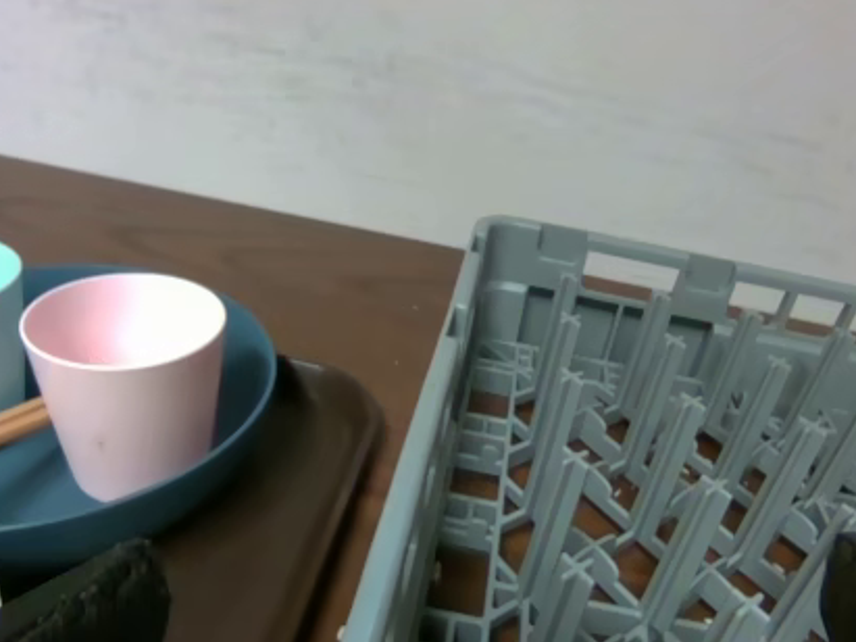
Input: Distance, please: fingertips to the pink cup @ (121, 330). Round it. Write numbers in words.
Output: ten inches
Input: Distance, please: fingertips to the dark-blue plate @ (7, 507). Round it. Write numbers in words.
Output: eleven inches
